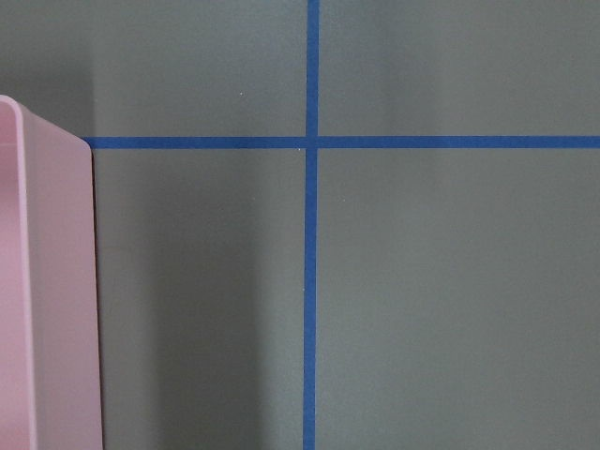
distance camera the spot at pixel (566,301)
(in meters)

0.362 meters.

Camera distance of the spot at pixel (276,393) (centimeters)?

37.2 centimeters.

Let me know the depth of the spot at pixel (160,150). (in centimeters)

37.0 centimeters.

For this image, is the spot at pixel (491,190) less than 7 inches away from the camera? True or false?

False.

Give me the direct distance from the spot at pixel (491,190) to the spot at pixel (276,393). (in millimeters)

250 millimeters.

